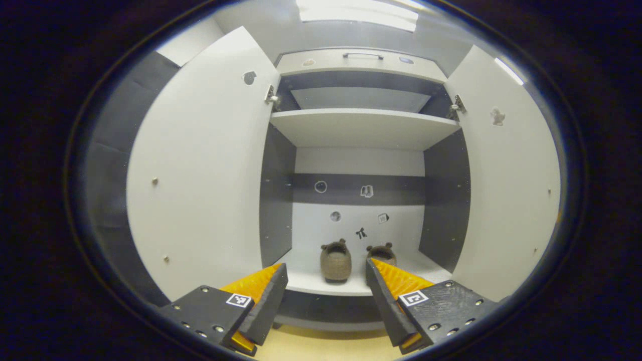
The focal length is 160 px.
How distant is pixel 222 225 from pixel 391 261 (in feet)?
1.26

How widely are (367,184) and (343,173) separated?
100mm

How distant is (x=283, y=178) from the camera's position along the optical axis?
0.51 metres

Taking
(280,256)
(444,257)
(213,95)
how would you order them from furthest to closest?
(280,256)
(444,257)
(213,95)

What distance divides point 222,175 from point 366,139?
0.44m

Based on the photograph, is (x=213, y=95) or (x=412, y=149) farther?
(x=412, y=149)

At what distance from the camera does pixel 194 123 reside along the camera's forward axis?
150 mm

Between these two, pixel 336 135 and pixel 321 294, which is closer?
pixel 321 294

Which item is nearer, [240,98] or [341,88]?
[240,98]

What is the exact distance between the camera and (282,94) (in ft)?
1.28

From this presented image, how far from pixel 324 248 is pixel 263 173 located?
1.010 ft

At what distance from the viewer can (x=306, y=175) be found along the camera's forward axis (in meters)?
0.60

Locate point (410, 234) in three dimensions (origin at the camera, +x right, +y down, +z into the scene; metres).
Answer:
(0.344, 0.231, 0.520)

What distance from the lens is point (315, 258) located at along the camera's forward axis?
1.651 feet

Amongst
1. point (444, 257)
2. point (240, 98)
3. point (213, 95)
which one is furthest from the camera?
point (444, 257)

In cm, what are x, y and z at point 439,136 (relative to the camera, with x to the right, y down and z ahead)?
(36.9, -16.3, 38.4)

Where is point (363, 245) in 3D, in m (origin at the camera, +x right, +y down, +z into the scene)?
(0.160, 0.274, 0.548)

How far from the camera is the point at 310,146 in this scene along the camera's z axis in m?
0.60

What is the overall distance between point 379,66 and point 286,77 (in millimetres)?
259

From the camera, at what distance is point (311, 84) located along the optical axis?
37.3 cm

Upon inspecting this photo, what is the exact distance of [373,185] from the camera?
561 millimetres

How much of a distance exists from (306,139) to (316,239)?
423mm

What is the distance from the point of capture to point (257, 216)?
330mm
